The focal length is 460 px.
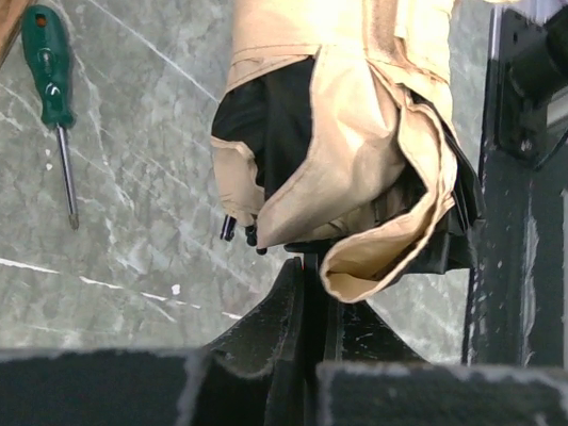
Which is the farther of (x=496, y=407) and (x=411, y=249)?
(x=411, y=249)

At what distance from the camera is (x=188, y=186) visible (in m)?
0.37

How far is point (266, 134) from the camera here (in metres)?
0.11

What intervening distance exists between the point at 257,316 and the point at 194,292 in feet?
0.86

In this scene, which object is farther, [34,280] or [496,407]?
[34,280]

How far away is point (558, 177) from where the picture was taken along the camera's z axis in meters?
0.49

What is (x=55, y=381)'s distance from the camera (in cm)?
3.5

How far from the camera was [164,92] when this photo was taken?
38.4 centimetres

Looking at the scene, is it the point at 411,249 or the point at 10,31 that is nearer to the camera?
the point at 411,249

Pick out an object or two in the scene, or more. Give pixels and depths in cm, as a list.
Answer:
- green screwdriver (54, 77): 34.1 cm

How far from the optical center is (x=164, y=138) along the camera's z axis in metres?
0.37

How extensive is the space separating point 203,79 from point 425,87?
0.31m

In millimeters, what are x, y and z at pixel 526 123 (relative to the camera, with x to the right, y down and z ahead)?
(276, -103, 491)

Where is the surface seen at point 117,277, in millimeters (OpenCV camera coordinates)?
(-114, 45, 337)

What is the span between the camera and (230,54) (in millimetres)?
410

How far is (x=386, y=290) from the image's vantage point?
394 millimetres

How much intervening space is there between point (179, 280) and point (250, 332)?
27.0 cm

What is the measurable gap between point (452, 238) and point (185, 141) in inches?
11.27
